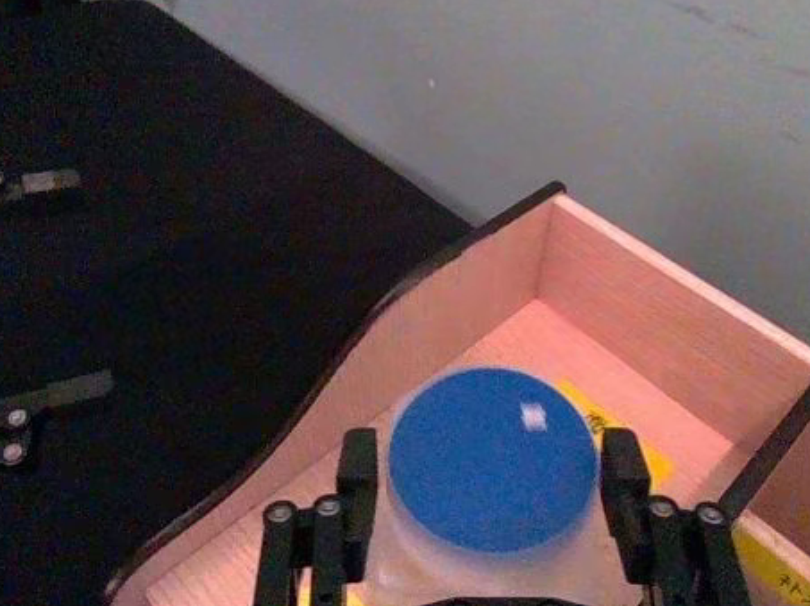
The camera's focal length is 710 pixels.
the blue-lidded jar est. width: 5 centimetres
